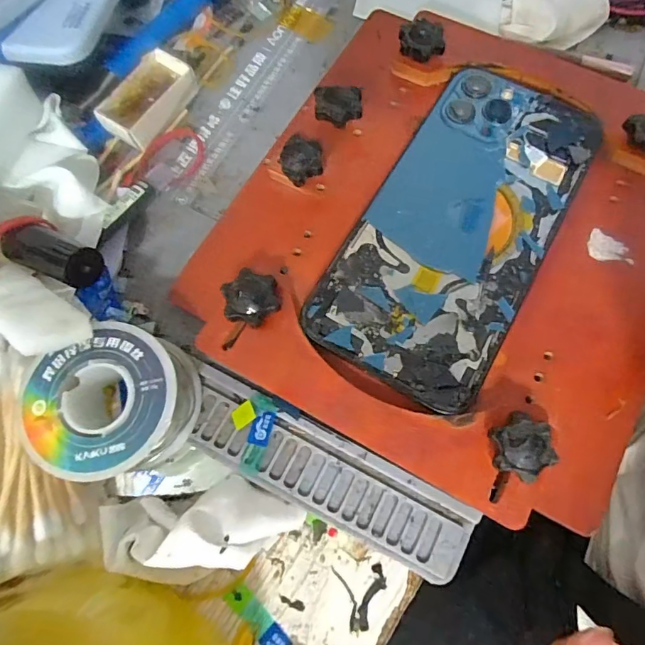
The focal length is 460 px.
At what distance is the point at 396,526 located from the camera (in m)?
0.184

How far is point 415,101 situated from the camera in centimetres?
22.2

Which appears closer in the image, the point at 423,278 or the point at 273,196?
the point at 423,278

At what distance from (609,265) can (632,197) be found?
40mm

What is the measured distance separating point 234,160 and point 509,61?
0.492 feet

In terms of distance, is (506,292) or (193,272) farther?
(193,272)

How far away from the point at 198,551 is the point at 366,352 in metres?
0.091

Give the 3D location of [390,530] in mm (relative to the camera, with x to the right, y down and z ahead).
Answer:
(28, 82, 184)

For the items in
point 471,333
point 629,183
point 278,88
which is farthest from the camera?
point 278,88

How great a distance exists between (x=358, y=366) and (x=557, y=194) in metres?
0.119

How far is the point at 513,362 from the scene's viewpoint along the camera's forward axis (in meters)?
0.184

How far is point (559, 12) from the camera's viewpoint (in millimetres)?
230

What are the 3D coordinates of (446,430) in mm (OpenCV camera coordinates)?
(47, 40, 171)

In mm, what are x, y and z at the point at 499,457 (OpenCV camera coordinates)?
(63, 47, 160)

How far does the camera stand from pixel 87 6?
20.6cm

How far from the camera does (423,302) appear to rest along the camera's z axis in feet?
0.609

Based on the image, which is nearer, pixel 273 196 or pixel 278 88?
pixel 273 196

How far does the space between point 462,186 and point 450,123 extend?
0.112 feet

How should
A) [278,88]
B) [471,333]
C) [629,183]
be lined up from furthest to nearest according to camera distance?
[278,88] → [629,183] → [471,333]

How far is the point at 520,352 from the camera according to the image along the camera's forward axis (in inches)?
7.28

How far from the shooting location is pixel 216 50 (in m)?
0.246

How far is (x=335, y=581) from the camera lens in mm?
185

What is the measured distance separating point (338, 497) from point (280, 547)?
30 mm
